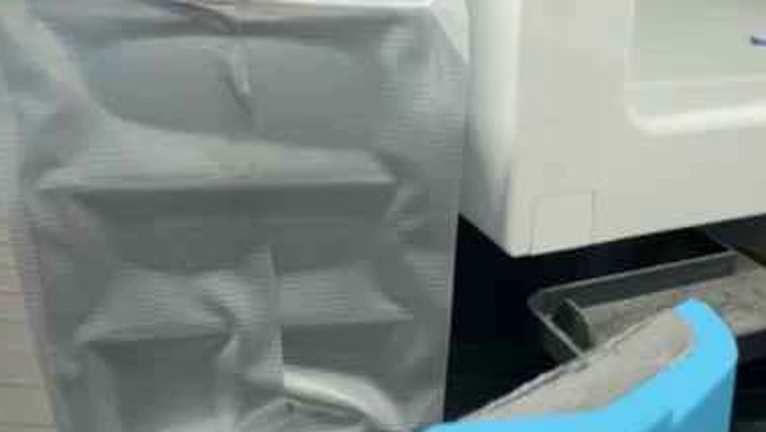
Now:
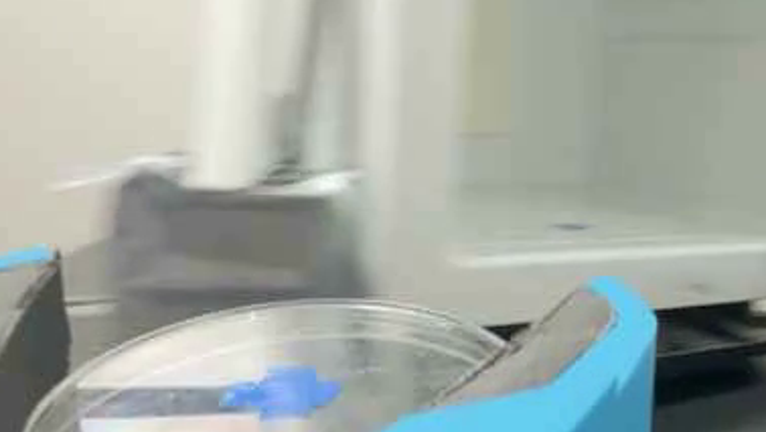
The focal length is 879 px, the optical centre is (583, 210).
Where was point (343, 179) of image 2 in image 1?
out of view
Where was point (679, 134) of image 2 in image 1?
out of view
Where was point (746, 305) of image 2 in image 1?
out of view
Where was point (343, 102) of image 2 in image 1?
out of view
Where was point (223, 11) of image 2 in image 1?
out of view
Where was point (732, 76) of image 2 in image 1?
out of view
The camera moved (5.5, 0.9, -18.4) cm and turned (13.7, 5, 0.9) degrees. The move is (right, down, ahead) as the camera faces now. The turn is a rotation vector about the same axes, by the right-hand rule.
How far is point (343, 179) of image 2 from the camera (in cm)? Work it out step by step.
Same point in image 1: out of view, so can't triangulate
Depth by eye ≈ 38.1 cm
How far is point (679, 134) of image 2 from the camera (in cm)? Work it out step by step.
Same point in image 1: out of view, so can't triangulate
Depth by eye ≈ 66.6 cm
